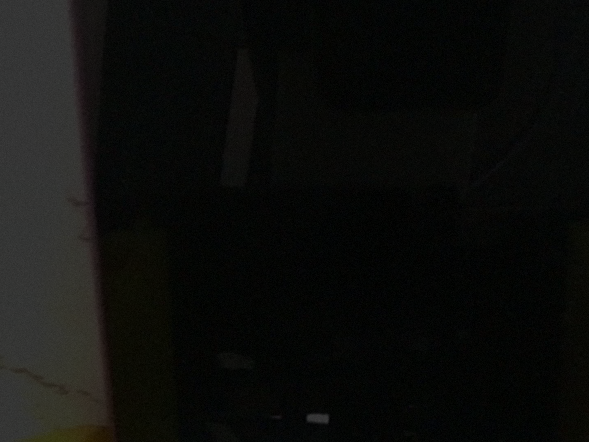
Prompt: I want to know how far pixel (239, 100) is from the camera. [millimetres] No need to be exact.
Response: 81 mm

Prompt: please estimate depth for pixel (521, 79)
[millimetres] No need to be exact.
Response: 76 mm

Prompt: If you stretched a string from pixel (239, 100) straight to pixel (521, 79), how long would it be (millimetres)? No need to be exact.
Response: 35 mm

